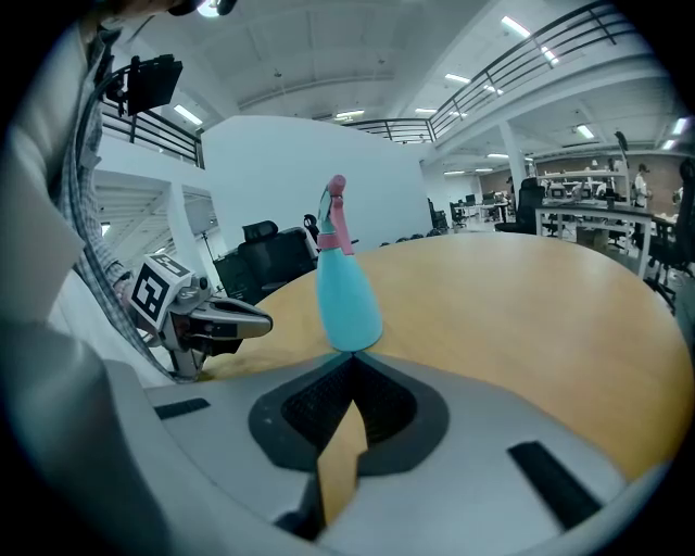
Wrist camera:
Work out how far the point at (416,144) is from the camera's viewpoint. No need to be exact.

3.8 m

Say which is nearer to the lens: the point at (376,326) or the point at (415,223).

the point at (376,326)

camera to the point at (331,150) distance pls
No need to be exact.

2.4 m

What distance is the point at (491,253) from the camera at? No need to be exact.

0.4 m

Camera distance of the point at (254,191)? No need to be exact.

2.4 m

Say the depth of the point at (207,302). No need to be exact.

0.2 m

